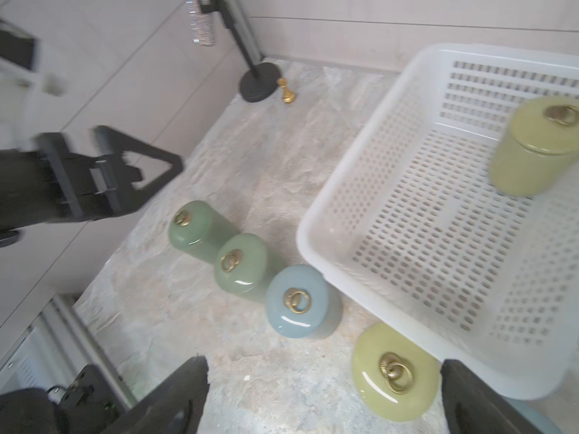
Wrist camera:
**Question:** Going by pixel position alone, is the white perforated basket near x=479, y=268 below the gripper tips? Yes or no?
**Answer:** No.

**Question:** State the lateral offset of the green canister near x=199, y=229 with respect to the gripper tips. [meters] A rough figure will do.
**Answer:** 0.19 meters to the left, approximately.

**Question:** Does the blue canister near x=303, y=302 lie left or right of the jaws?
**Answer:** It's left for the blue canister near x=303, y=302.

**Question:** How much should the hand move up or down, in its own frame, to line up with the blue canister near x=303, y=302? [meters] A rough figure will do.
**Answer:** The gripper's vertical error to the blue canister near x=303, y=302, expressed in its own frame, is 0.11 meters down.

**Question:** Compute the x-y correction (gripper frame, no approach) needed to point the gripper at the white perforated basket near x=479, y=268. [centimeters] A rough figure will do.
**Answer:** You'd move 21 centimeters to the right and 10 centimeters down.

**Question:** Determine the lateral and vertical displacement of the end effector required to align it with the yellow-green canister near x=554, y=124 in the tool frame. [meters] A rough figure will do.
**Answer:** The sideways and vertical offset from the gripper's axis to the yellow-green canister near x=554, y=124 is 0.25 meters to the right and 0.06 meters up.

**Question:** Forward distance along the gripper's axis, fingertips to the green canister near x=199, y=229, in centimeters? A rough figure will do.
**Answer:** Something like 27 centimeters.

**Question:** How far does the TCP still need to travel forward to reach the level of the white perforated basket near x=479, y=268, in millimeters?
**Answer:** 206 millimeters or so.

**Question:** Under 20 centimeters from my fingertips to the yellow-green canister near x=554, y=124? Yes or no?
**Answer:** no

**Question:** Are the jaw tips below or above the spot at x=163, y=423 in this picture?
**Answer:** The jaw tips appear above the spot at x=163, y=423 in the picture.

